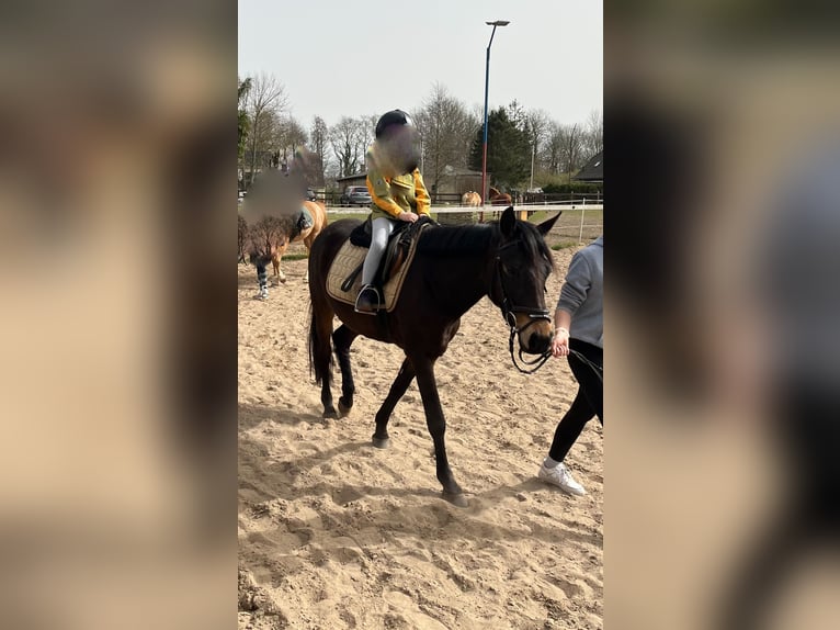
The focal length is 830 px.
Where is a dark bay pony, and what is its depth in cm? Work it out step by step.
Position in the image: (432, 313)
Endpoints: (320, 383), (557, 216)
Size in the image = sqrt((557 - 320)**2 + (383 - 216)**2) = 290 px
True size ~ 148.0 cm
Depth = focal length * true size / size in the image = 830 * 148.0 / 290 = 423.6 cm
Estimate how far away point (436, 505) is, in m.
4.089
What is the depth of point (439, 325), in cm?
424.0
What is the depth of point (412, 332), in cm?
427.9
